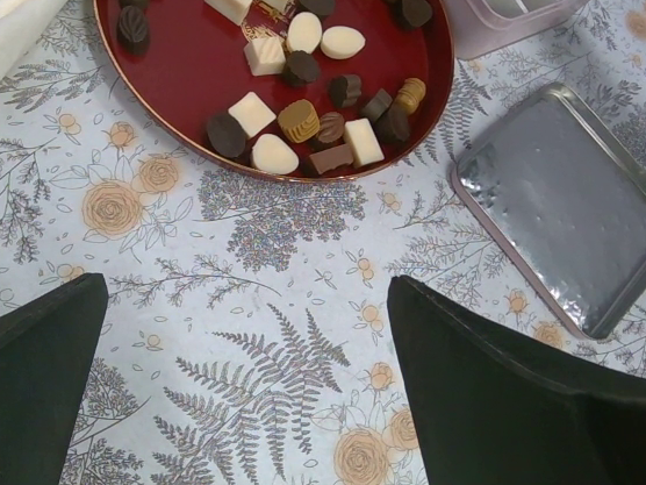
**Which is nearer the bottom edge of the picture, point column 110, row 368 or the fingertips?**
point column 110, row 368

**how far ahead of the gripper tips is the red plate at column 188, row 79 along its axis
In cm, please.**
24.3

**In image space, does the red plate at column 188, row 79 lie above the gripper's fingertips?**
yes

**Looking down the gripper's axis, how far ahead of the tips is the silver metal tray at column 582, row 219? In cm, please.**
20.2

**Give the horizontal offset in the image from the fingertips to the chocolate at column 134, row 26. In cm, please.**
left: 8.7

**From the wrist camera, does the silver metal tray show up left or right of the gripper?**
right

